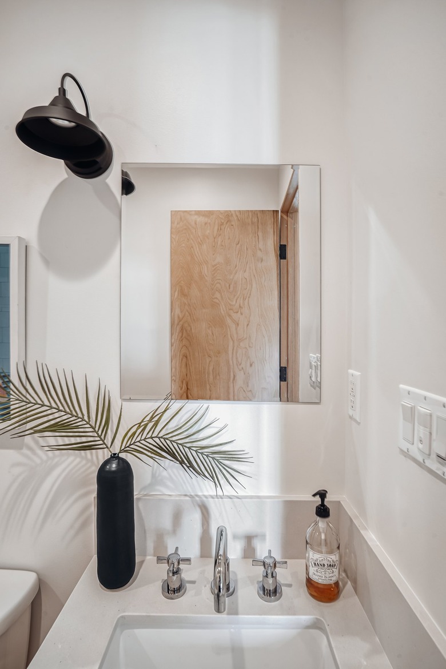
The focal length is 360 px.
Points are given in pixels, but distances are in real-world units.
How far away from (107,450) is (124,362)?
0.25 metres

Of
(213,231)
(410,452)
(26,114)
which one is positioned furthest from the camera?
(213,231)

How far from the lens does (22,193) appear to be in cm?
100

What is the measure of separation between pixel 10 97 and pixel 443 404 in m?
1.26

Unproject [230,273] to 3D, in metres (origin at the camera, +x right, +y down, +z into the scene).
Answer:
(0.02, -0.16, 0.97)

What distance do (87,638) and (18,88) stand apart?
4.38 feet

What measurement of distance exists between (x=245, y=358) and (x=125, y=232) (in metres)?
0.47

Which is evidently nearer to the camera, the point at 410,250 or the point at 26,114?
the point at 410,250

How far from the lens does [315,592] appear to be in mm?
815

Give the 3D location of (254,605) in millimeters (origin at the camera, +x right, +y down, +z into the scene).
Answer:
(70, 600, 807)

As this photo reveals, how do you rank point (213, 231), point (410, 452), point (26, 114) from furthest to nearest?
1. point (213, 231)
2. point (26, 114)
3. point (410, 452)

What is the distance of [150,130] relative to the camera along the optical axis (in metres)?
0.99

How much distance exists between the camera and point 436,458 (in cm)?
55

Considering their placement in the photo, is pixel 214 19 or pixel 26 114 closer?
pixel 26 114

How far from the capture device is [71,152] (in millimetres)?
914

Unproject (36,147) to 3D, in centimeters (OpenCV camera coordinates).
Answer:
(-45, -45, 88)

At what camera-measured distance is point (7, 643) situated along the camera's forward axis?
0.91m

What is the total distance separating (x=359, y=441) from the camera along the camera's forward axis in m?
0.88

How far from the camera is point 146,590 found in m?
0.85

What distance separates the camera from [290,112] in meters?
0.98

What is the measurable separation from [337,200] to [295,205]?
0.12 m

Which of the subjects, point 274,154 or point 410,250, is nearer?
point 410,250

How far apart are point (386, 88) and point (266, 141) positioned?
33 centimetres
